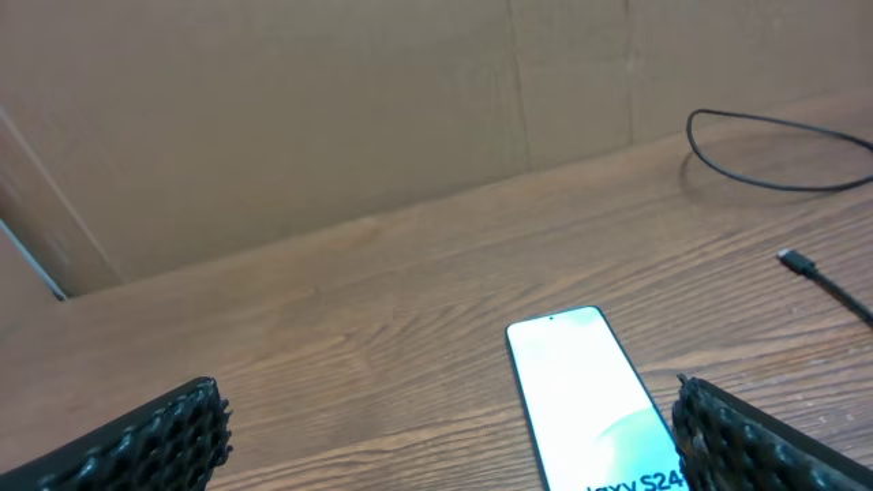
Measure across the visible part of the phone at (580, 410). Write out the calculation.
Physical span ≈ 7.5 cm
Endpoints: (530, 424), (649, 393)
Span in pixels = √((649 - 530)² + (424 - 393)²) = 123 px
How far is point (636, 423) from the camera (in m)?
0.254
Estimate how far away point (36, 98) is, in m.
0.559
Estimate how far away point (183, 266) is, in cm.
68.2
